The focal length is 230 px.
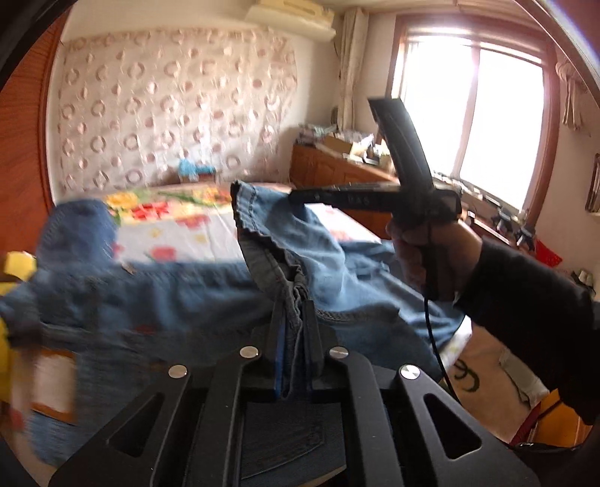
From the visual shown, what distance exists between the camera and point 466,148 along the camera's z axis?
4.031 feet

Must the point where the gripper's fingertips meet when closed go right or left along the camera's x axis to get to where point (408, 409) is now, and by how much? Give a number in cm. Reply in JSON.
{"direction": "right", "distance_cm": 3.2}

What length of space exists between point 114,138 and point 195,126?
27.74 inches

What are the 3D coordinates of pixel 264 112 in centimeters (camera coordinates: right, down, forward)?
(-27.4, -125.2, 180.0)

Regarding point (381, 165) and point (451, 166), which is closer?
point (451, 166)

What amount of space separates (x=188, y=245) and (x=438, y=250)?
0.34 meters

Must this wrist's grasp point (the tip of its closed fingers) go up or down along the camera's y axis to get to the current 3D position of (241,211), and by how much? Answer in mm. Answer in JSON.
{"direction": "up", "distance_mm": 65}

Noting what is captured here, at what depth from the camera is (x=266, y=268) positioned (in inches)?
5.66

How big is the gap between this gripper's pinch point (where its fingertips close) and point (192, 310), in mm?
114

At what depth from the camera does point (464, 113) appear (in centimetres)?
113.7

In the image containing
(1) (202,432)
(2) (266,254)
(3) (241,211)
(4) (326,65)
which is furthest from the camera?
(4) (326,65)

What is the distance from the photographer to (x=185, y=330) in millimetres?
177

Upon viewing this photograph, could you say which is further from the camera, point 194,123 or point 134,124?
point 194,123

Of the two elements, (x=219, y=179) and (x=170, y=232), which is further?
(x=219, y=179)

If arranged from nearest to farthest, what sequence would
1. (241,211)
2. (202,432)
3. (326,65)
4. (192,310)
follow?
(202,432) → (241,211) → (192,310) → (326,65)

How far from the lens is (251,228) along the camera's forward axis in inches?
6.29

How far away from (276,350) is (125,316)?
174 mm

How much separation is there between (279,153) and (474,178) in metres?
1.75

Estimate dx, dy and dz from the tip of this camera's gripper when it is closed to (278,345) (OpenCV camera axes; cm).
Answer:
(-0.6, -0.2, -5.4)

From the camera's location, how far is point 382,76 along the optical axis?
58.97 inches

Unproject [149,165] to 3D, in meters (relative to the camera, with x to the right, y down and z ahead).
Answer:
(-1.189, -0.702, 1.526)

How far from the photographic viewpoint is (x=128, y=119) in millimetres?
1220

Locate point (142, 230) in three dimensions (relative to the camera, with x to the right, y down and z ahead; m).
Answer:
(-0.270, -0.038, 0.346)

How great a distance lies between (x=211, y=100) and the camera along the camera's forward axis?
1526 mm

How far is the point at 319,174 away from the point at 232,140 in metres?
0.83

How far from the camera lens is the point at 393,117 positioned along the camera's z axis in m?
0.15

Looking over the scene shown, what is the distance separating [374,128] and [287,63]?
1006 millimetres
